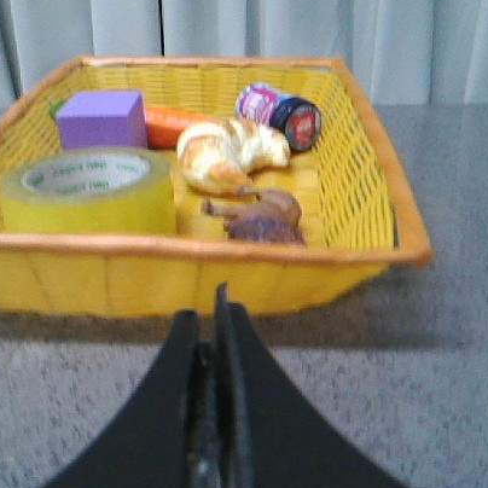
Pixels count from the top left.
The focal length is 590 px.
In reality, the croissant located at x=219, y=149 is ten centimetres wide.
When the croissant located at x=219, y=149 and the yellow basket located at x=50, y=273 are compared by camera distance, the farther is the croissant.
